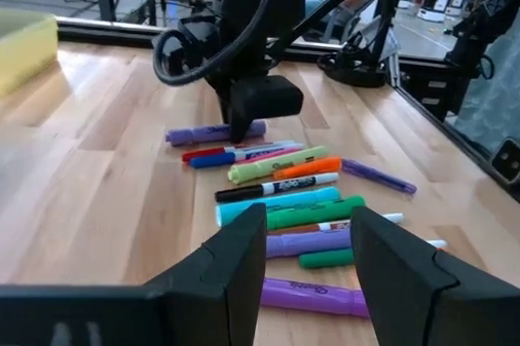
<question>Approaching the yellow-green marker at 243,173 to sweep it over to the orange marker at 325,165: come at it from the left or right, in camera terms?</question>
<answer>left</answer>
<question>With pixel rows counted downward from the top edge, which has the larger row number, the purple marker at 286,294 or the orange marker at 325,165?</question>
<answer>the purple marker</answer>
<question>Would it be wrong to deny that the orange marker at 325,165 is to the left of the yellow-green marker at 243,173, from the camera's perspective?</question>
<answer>no</answer>
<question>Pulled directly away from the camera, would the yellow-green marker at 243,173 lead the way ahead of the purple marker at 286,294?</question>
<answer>yes</answer>
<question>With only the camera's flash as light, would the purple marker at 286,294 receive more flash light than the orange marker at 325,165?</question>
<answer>yes</answer>
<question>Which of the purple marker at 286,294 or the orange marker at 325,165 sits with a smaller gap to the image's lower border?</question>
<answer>the purple marker</answer>
